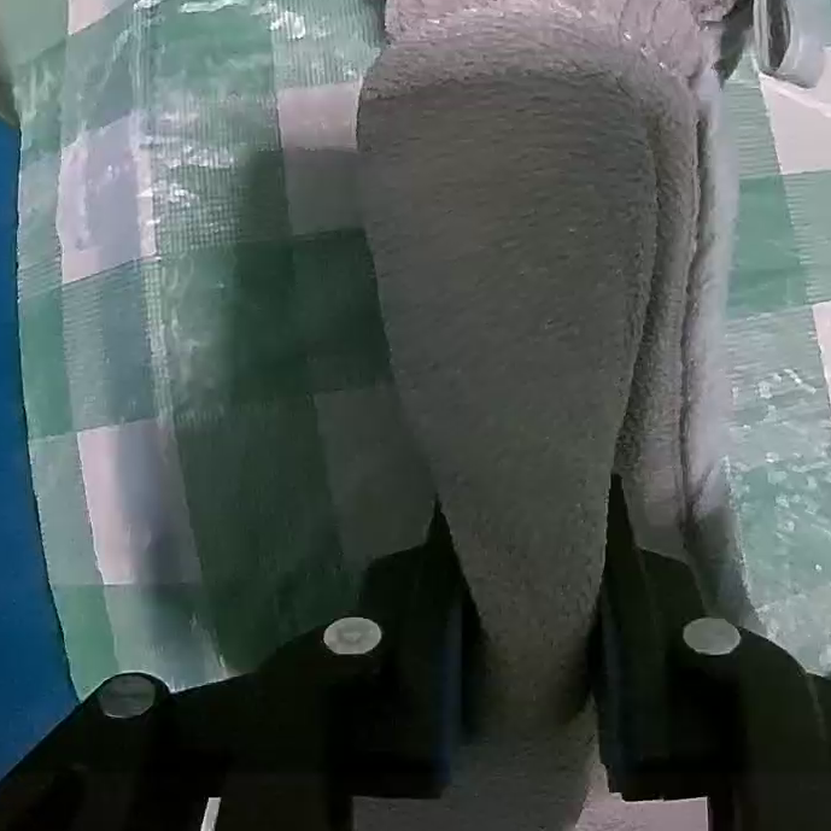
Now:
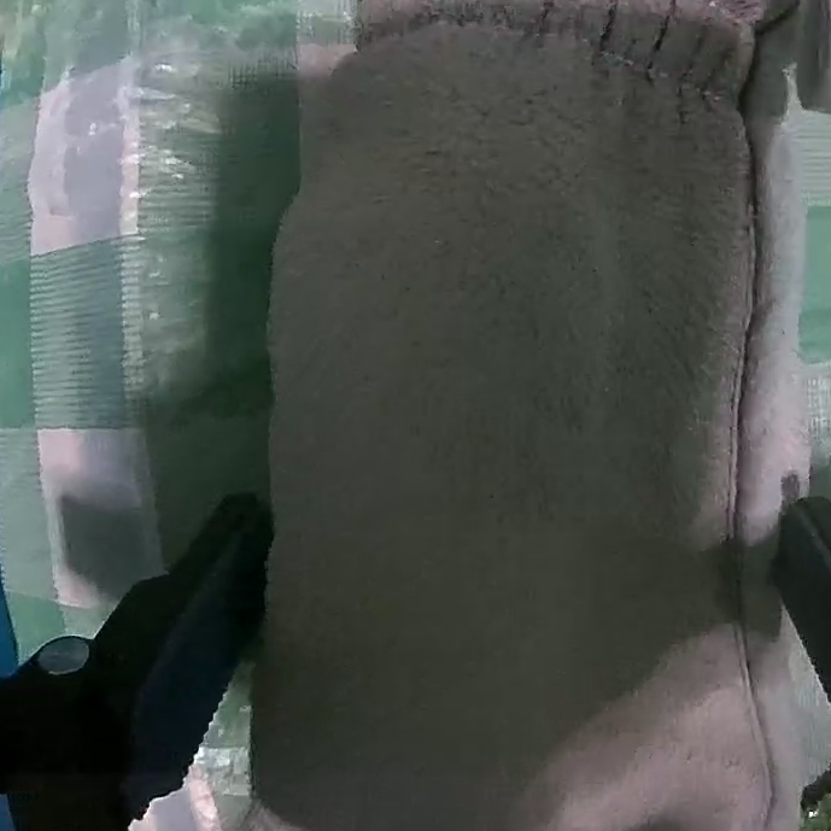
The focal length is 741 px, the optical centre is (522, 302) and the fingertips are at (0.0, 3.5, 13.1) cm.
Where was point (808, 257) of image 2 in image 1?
[738, 223]
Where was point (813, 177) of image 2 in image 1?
[738, 154]
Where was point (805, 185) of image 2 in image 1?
[733, 160]
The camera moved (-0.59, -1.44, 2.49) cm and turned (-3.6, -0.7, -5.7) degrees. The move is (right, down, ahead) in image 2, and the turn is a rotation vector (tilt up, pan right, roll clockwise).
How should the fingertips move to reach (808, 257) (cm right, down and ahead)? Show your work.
Match in image 1: (738, 223)
Lens distortion: too large to triangulate
Estimated depth ~ 14.6 cm
Right of the camera ~ 6.0 cm
Down from the camera ~ -0.9 cm
From the fingertips = (right, down, depth) - fingertips = (6.0, -0.9, 14.6) - (0.0, 3.5, 13.1) = (6.0, -4.4, 1.5) cm
Would closing now pinch that exact spot? no
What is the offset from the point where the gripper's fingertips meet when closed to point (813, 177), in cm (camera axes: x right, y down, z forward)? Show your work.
Match in image 1: (738, 154)
Lens distortion: too large to triangulate
Estimated depth ~ 14.7 cm
Right of the camera ~ 6.2 cm
Down from the camera ~ -2.7 cm
From the fingertips = (right, down, depth) - fingertips = (6.2, -2.7, 14.7) - (0.0, 3.5, 13.1) = (6.2, -6.2, 1.6) cm
Would closing now pinch that exact spot? no
